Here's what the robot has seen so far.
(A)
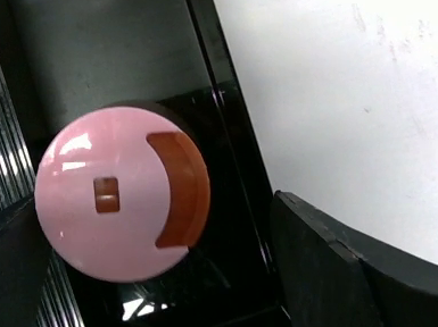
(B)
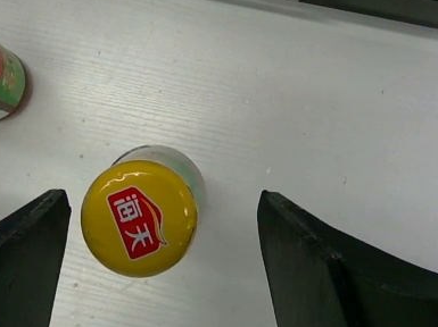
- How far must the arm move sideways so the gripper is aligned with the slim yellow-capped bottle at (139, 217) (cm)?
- Left 0.6 cm.
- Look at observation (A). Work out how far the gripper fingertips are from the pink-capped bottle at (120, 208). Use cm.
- 3.3 cm.
